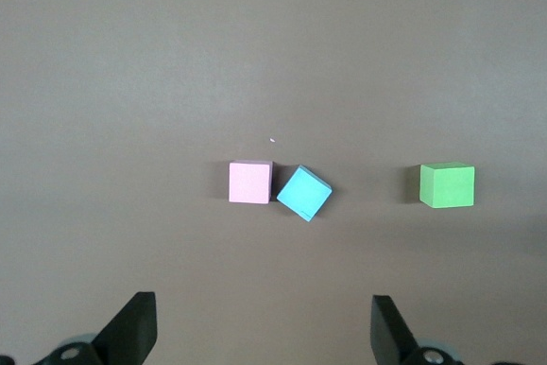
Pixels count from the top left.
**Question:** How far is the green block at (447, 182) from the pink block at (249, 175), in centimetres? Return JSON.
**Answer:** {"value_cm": 29.3}

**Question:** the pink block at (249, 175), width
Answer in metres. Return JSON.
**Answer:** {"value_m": 0.061}

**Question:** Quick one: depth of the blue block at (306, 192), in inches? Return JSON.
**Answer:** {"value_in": 21.8}

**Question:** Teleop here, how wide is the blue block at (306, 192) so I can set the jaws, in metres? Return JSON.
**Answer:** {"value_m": 0.063}

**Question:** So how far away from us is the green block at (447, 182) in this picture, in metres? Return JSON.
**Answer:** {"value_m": 0.540}

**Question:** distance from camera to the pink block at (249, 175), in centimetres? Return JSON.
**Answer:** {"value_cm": 54.9}

